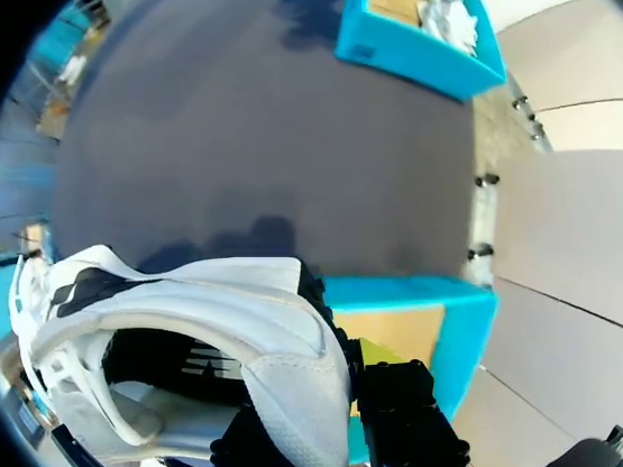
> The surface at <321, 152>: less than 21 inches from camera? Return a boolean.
True
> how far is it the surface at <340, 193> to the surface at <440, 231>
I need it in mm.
217 millimeters.
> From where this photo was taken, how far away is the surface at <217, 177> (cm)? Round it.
35 centimeters.
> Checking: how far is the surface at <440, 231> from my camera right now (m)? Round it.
0.42 meters.
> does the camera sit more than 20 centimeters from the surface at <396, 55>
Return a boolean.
True
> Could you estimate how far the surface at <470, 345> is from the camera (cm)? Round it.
33 centimeters.
